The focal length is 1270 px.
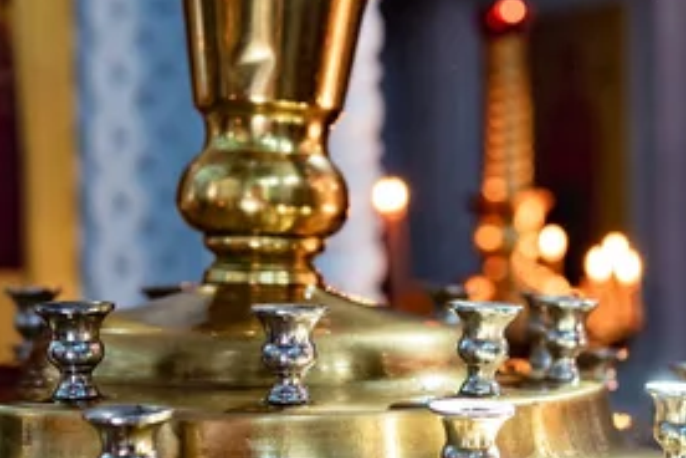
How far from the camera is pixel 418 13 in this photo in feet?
27.7

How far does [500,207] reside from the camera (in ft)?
13.1

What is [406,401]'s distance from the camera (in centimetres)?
115

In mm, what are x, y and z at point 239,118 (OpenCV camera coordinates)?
(-105, -113, 1341)

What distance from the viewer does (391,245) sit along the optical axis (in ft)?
12.3

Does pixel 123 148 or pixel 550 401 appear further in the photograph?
pixel 123 148

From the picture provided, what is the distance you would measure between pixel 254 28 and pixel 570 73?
605 centimetres

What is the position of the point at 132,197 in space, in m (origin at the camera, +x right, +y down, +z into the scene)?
(-0.53, -0.08, 3.32)

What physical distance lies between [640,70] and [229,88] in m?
5.66

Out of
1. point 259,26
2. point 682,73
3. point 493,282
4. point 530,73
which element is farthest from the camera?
point 530,73

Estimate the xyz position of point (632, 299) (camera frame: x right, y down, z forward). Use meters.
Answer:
(0.99, 0.24, 4.26)

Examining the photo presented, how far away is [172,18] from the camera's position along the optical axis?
3.34 m

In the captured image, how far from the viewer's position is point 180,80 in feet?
10.9

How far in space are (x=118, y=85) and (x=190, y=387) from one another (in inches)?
87.9

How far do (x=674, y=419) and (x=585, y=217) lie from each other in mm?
5976

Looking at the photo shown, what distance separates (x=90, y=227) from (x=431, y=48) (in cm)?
524

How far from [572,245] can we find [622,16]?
51.1 inches

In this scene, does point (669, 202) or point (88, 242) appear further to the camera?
point (669, 202)

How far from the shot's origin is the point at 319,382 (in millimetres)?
1197

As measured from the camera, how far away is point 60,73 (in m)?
3.34

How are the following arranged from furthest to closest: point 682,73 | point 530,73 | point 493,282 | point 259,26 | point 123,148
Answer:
point 530,73 → point 682,73 → point 493,282 → point 123,148 → point 259,26

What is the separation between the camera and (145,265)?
3333 millimetres

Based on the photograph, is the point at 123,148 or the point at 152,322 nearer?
the point at 152,322
